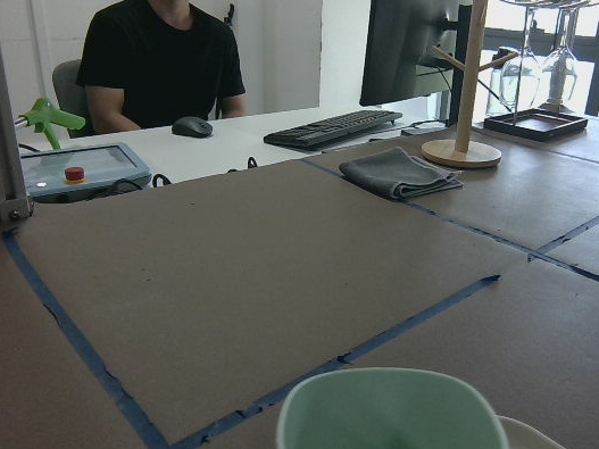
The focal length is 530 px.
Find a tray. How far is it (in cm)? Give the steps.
Position in the image: (539, 125)
Edges: (493, 117), (578, 131)
Size in the image = sqrt((578 - 493)**2 + (131 - 117)**2) = 86 px
Physical size ~ 17.6 cm
Depth = focal length * physical size / size in the image = 530 * 17.6 / 86 = 108.5 cm
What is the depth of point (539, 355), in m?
0.383
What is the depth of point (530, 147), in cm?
96.5
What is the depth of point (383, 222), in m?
0.602
